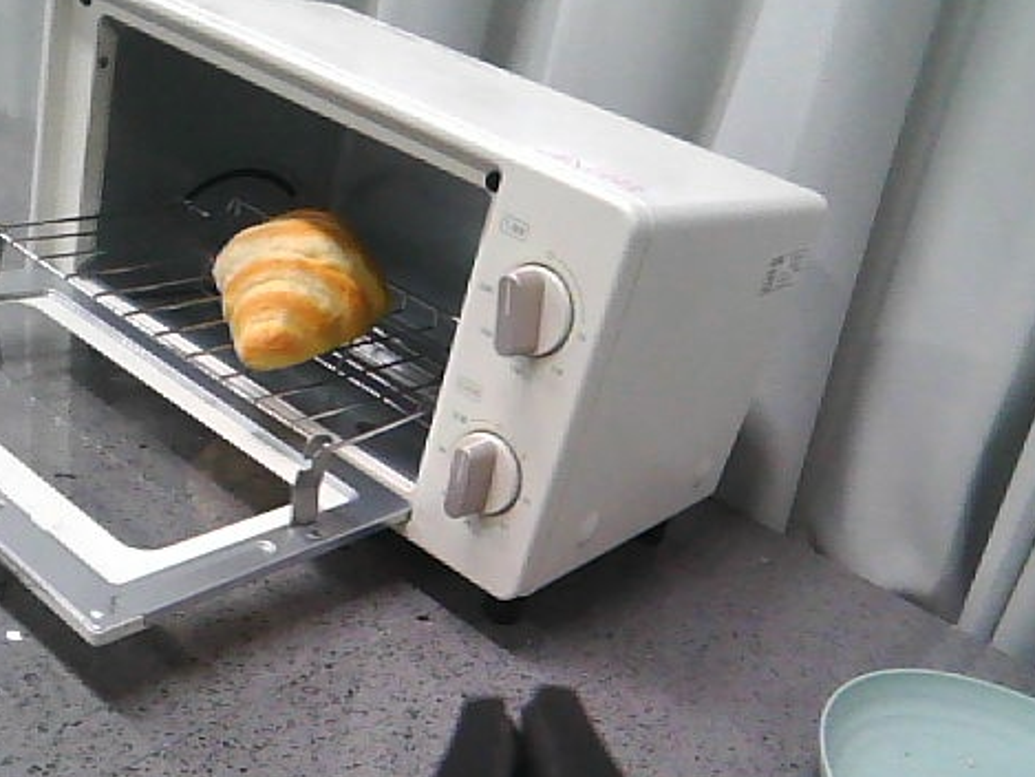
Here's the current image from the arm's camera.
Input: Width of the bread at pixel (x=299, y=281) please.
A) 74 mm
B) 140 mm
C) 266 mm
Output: A
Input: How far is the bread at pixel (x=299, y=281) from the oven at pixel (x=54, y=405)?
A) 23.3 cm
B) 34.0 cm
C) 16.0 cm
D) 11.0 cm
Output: C
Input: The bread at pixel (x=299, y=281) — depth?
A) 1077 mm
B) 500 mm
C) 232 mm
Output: B
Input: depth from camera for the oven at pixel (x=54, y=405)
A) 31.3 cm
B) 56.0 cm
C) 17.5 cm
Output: B
